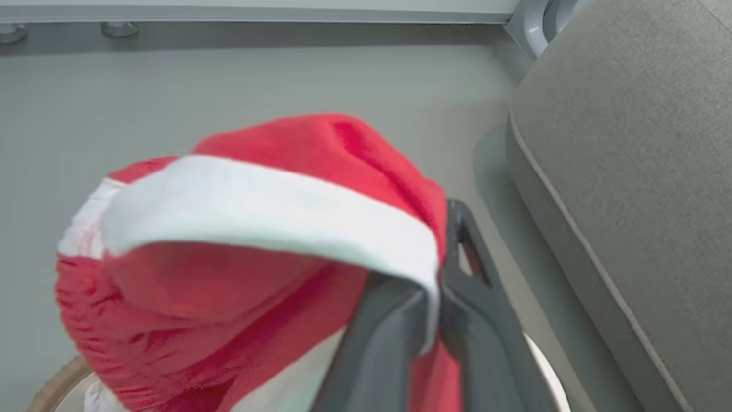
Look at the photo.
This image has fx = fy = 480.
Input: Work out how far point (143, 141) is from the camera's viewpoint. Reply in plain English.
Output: Point (143, 141) has a depth from the camera of 520 millimeters.
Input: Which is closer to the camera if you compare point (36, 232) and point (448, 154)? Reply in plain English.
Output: Between point (448, 154) and point (36, 232), the nearer to the camera turns out to be point (36, 232).
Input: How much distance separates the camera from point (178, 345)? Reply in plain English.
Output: The distance between the lens and point (178, 345) is 125 millimeters.
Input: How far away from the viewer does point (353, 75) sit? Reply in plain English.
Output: Seen from the camera, point (353, 75) lies at a depth of 662 millimeters.
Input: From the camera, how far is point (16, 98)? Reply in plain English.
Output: Seen from the camera, point (16, 98) lies at a depth of 510 millimeters.
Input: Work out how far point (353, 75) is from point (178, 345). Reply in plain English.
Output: A straight line from point (353, 75) to point (178, 345) would be 580 millimeters long.
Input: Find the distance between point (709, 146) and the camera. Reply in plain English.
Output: The depth of point (709, 146) is 333 millimeters.
